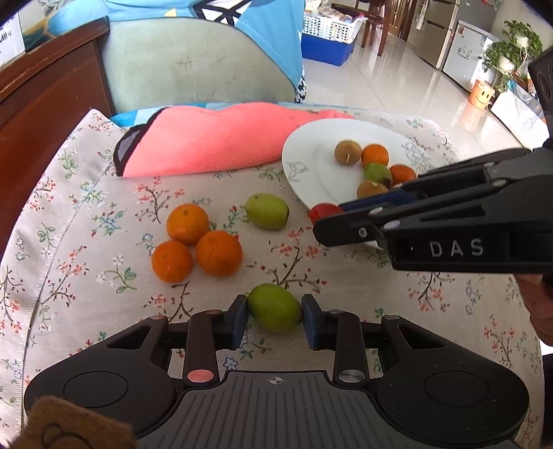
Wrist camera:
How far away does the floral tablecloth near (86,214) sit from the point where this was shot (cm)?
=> Estimated at 21.4 centimeters.
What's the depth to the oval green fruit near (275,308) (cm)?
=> 14.5 centimeters from the camera.
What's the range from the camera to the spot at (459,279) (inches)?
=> 7.8 inches, roughly.
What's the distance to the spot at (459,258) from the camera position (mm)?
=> The depth is 72 millimeters.
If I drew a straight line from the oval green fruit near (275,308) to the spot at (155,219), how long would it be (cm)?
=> Looks like 13.9 centimeters.
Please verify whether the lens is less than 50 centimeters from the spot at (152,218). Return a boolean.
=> true
